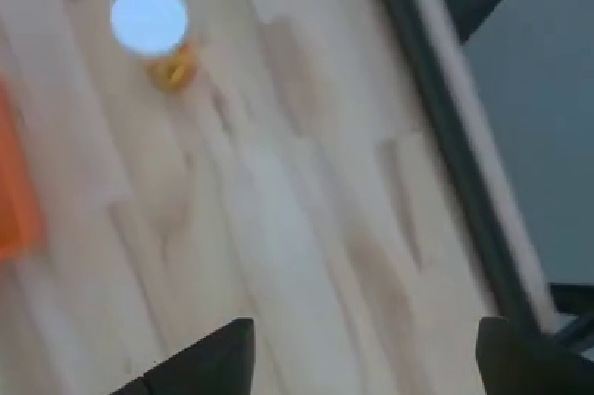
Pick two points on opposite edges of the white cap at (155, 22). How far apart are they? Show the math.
Actual size ≈ 4.6 cm
Endpoints: (111, 22), (188, 22)
Apparent size = 188 - 111 = 77 px
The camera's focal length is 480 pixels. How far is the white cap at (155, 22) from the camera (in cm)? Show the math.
Distance from the camera = focal length × actual size / apparent size = 480 × 4.6 / 77 = 28.7 cm
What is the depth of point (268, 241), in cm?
35.5
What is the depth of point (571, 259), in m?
1.250
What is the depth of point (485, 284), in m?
0.371
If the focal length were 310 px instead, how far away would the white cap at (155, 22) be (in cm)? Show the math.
Distance from the camera = focal length × actual size / apparent size = 310 × 4.6 / 77 = 18.5 cm
